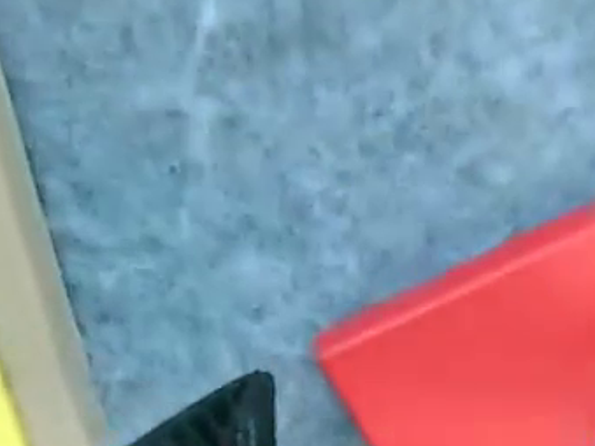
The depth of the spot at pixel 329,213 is 121 millimetres.
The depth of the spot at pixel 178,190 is 122 millimetres.
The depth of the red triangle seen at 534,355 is 117 millimetres.
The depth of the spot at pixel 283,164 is 119 millimetres.
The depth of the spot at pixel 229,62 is 115 millimetres.
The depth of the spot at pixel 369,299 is 125 millimetres.
